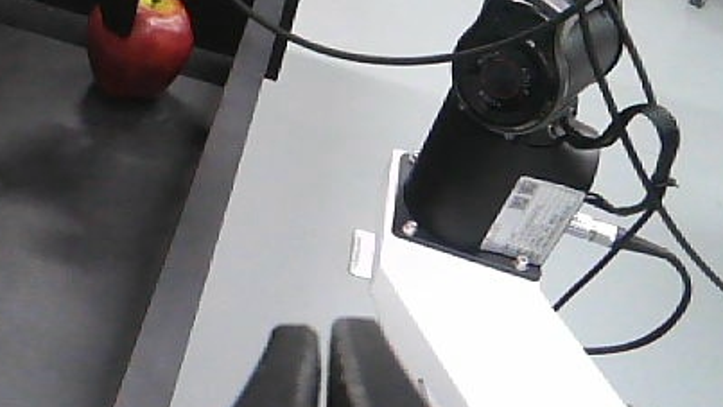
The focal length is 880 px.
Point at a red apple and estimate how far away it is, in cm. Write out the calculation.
Pixel: (133, 67)
Opposite edges: (88, 43), (192, 43)
Apparent size = 192 − 88 = 104 px
Real size ≈ 7.5 cm
Depth = focal length × real size ÷ apparent size = 880 × 7.5 ÷ 104 = 63.5 cm
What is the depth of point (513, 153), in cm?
48.0
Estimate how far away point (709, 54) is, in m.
2.767
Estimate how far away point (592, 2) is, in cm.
44.6
